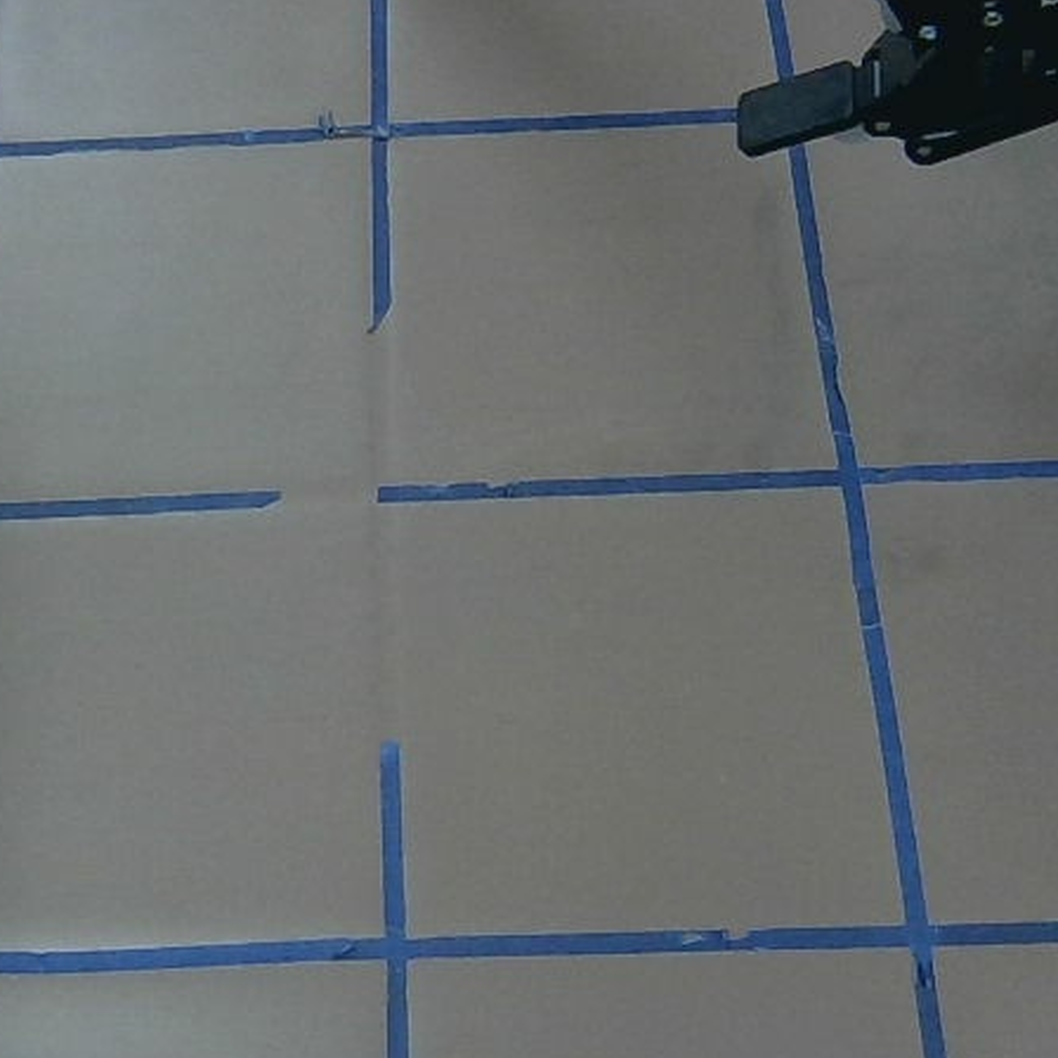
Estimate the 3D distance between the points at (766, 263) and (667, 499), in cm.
16.3
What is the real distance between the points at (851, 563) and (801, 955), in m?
0.206
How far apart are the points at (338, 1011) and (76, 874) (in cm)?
14.4
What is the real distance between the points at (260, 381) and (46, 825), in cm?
26.8
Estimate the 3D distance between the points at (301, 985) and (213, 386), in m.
0.328
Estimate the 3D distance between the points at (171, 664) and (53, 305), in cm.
23.1
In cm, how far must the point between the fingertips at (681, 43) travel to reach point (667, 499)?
40.0
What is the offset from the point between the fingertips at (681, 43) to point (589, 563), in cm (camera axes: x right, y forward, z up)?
2.5, 36.3, -16.6
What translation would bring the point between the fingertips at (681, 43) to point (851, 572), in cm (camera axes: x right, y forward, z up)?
15.9, 35.4, -17.1
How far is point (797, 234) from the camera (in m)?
0.939
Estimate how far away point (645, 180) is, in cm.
95.3
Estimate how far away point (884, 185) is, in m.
0.947
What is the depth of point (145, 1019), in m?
0.777
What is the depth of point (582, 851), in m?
0.800
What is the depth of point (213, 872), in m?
0.803
